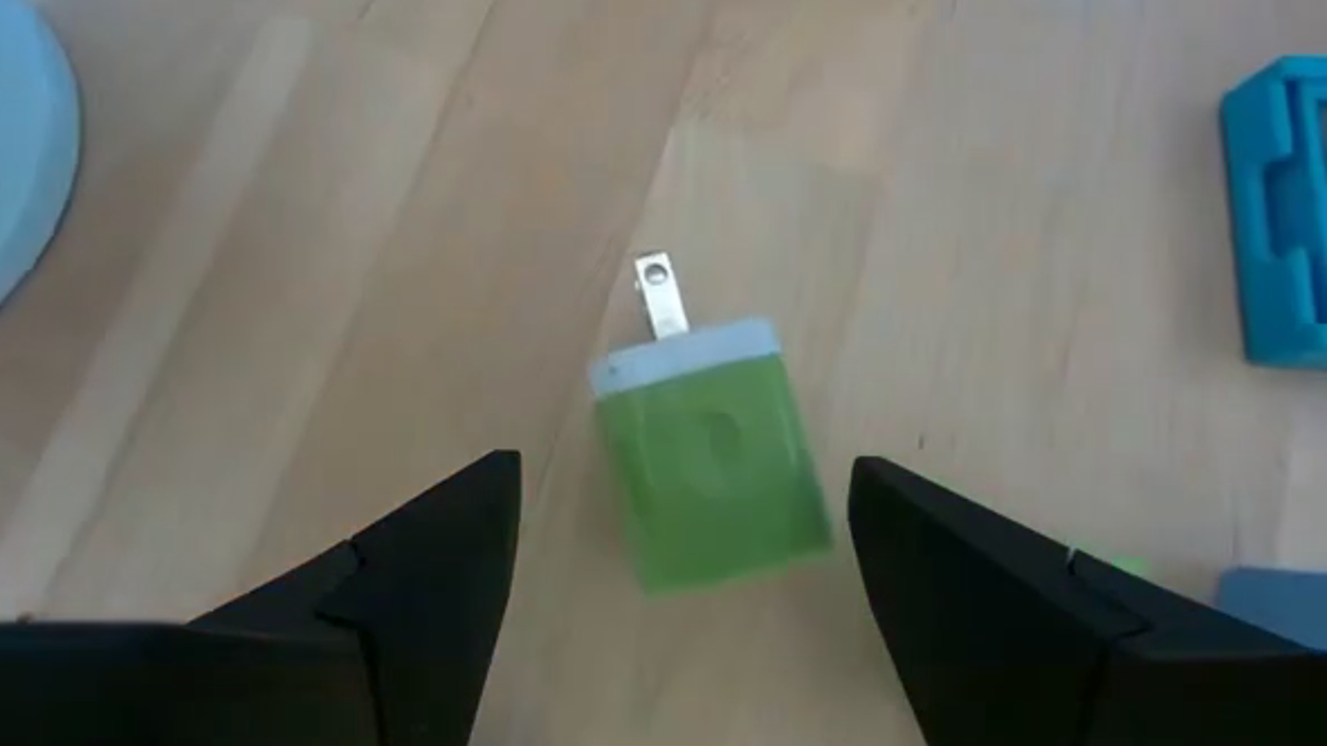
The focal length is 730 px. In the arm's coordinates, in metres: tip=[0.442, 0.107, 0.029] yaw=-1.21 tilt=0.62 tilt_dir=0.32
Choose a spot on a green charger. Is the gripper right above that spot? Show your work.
Green charger: at (701, 425)
Where the gripper would land: (682, 485)
Gap right in the picture ≈ 0.002 m
Gap up in the picture ≈ 0.009 m
Picture right, in the arm's axes = (cos(yaw), sin(yaw)) = (cos(-1.21), sin(-1.21)) = (0.353, -0.936)
Picture up, in the arm's axes = (-sin(yaw), cos(yaw)) = (0.936, 0.353)
Move = gap right × picture right + gap up × picture up = 0.002 × (0.353, -0.936) + 0.009 × (0.936, 0.353) = (0.009, 0.001) m
Target = tip + move = (0.442, 0.107) + (0.009, 0.001) = (0.451, 0.108) m
Length of the move = √(0.009² + 0.001²) = 0.009 m
Lined up (within 0.02 m)? 0.009 < 0.02, so yes
